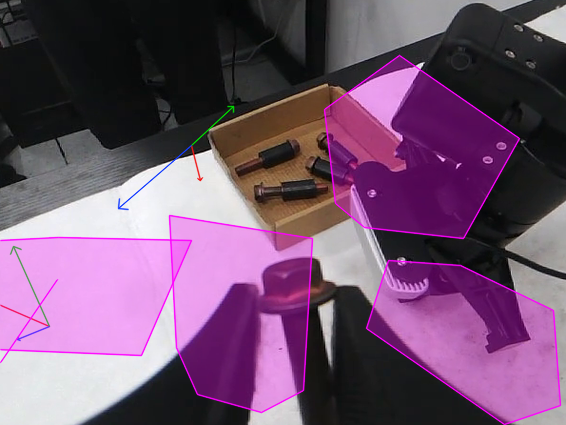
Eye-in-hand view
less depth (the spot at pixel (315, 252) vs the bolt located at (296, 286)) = bolt located at (296, 286)
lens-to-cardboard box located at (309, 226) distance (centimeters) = 42.5
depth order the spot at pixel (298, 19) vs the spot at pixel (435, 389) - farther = spot at pixel (298, 19)
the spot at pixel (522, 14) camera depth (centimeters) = 68.2
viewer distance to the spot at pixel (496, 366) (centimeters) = 35.5
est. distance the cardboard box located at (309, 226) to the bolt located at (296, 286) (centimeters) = 30.9
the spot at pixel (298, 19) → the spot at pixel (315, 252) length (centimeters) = 140.4
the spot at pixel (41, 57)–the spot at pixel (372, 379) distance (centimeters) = 165.2
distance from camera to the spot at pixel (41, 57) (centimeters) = 145.2
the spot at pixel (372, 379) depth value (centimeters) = 7.8
